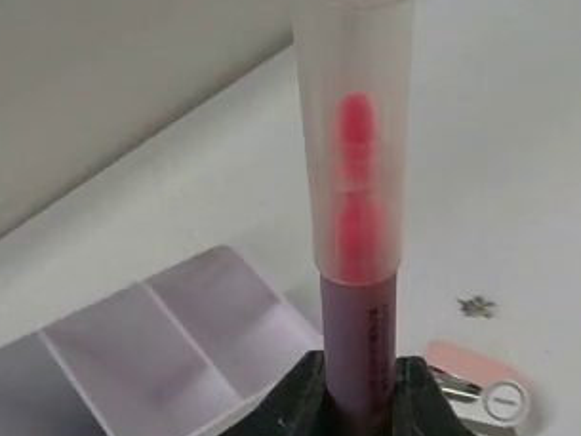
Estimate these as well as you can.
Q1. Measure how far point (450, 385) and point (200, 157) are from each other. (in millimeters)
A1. roughly 257 millimetres

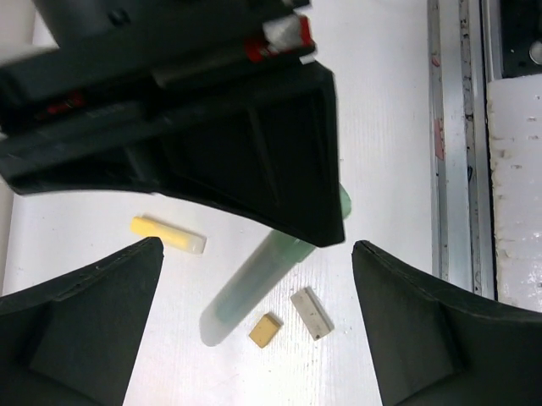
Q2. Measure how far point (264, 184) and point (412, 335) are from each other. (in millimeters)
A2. roughly 67 millimetres

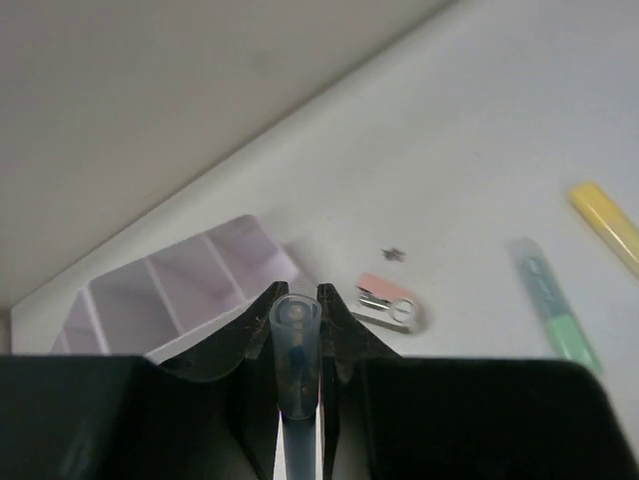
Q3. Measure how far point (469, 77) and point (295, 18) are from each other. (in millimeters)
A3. roughly 212 millimetres

